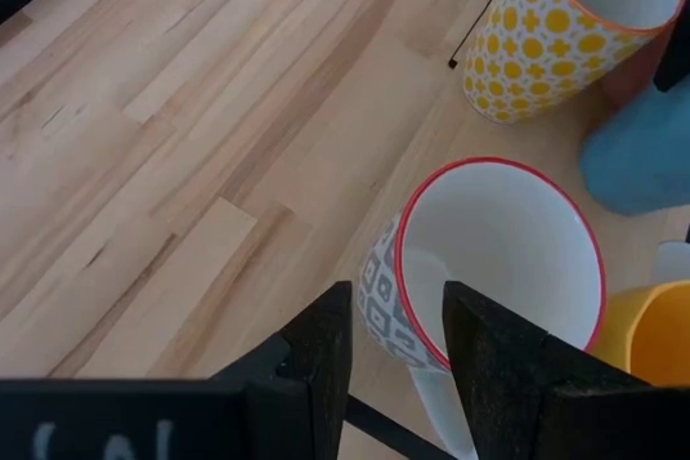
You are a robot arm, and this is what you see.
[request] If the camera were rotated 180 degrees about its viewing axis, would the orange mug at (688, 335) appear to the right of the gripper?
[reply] no
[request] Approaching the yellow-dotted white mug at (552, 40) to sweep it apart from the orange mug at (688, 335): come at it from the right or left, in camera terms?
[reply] right
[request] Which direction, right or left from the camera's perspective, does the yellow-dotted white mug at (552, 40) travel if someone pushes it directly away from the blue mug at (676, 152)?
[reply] left
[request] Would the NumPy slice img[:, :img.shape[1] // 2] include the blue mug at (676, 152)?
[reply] no
